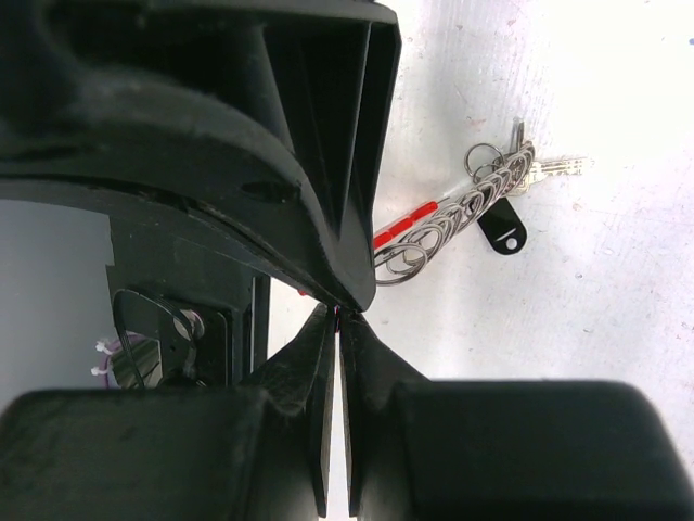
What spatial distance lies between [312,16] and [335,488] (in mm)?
408

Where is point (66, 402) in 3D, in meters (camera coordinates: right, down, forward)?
(-0.021, 0.011, 0.033)

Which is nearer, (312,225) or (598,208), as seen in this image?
(312,225)

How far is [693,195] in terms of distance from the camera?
22.9 cm

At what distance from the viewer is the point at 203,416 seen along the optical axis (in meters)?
0.032

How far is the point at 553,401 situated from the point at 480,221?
0.245 m

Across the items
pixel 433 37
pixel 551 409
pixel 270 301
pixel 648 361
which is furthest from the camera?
pixel 270 301

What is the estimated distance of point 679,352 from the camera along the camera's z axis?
25.8cm

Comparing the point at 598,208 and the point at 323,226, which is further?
the point at 598,208

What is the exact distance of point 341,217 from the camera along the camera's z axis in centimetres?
10.5

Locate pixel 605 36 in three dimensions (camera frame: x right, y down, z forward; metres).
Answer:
(0.134, -0.114, 0.217)

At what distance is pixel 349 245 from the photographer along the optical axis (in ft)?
0.370

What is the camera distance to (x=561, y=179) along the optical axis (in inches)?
9.68

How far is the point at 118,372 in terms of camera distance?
0.428m

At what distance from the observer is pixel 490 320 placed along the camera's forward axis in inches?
11.36

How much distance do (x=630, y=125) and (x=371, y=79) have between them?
7.55 inches
